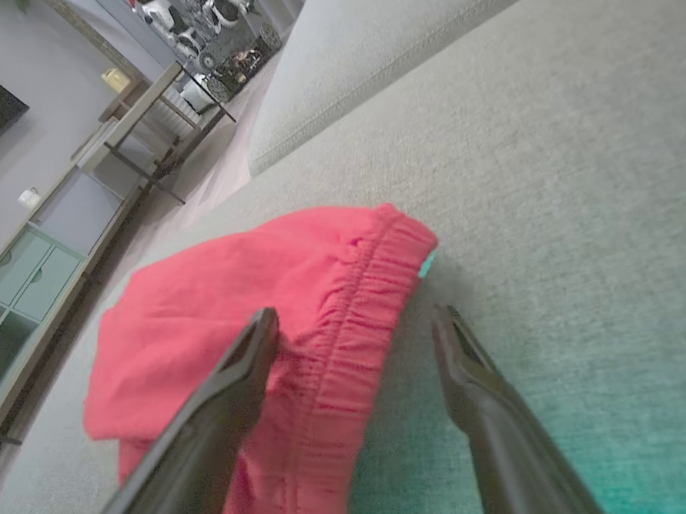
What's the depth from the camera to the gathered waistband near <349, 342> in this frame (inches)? 4.1in
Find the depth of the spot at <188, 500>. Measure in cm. 5.7cm
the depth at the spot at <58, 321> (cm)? 200.3cm
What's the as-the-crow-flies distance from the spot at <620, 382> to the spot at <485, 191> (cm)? 8.9cm
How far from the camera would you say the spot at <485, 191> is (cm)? 15.7cm
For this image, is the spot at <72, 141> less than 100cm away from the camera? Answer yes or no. no
